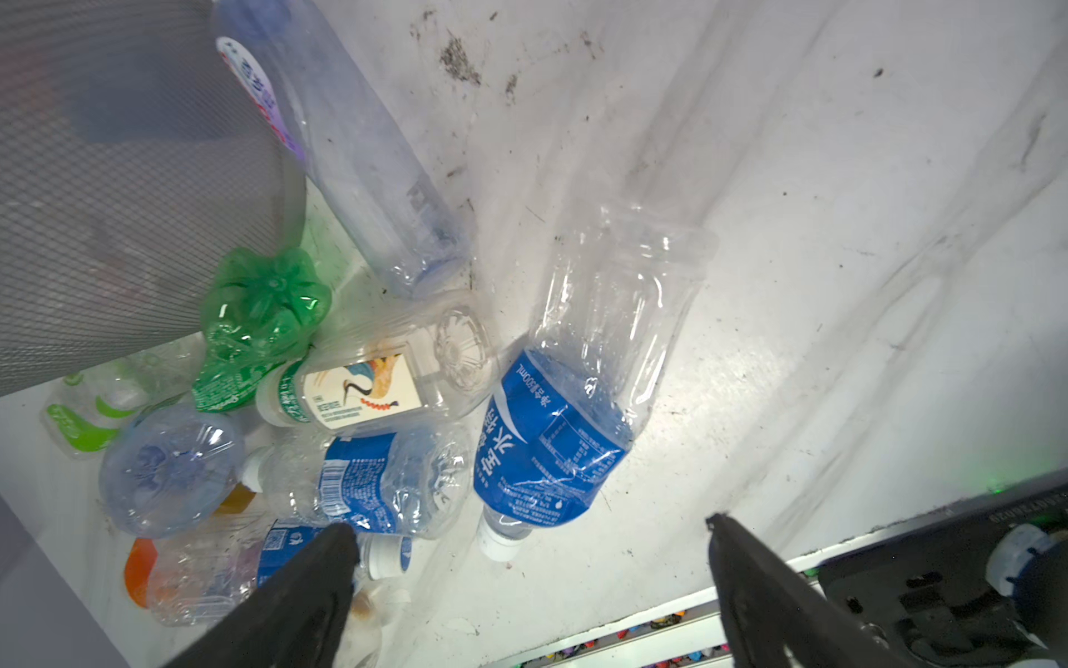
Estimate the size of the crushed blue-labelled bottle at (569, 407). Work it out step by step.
True size ≈ 20.2 cm
Opposite edges: (506, 560), (649, 214)
Apparent size = √((649 − 506)² + (560 − 214)²) = 374 px
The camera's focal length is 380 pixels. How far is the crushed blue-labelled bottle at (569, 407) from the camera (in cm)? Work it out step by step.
Depth = focal length × true size / apparent size = 380 × 20.2 / 374 = 20.5 cm
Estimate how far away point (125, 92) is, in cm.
16.2
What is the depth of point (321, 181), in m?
0.191
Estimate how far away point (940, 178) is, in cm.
16.2
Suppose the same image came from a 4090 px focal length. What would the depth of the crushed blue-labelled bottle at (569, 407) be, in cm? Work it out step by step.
Depth = focal length × true size / apparent size = 4090 × 20.2 / 374 = 220.9 cm
